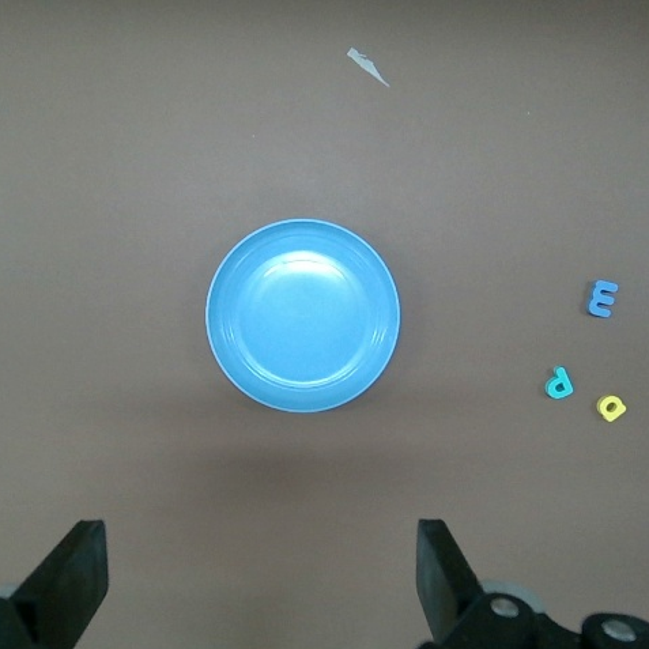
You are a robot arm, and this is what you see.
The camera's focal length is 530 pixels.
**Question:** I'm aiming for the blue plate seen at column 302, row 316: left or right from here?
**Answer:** right

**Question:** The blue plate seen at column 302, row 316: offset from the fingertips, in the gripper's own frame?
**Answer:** right 1.6 cm / up 4.5 cm / forward 39.5 cm

